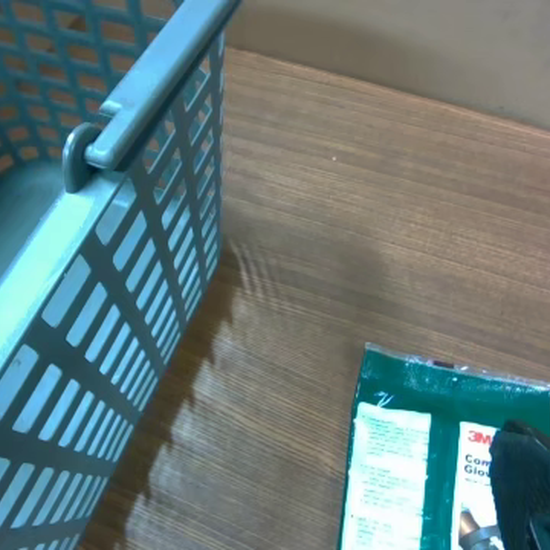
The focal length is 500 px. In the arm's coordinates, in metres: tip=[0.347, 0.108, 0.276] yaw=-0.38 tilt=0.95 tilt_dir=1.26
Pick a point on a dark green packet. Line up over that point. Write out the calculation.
Dark green packet: pixel (431, 410)
Going straight down, the gripper lands at: (270, 516)
Gap right in the image ≈ 0.120 m
Gap up in the image ≈ 0.071 m
Image right, in the arm's axes = (cos(yaw), sin(yaw)) = (cos(-0.38), sin(-0.38)) = (0.929, -0.371)
Image up, in the arm's axes = (-sin(yaw), cos(yaw)) = (0.371, 0.929)
Move = gap right * image right + gap up * image up = 0.120 * (0.929, -0.371) + 0.071 * (0.371, 0.929) = (0.138, 0.021) m
Target = tip + move = (0.347, 0.108) + (0.138, 0.021) = (0.485, 0.129) m
Length of the move = sqrt(0.138^2 + 0.021^2) = 0.140 m
Lined up to begin with (within 0.02 m)? 0.140 >= 0.02, so no
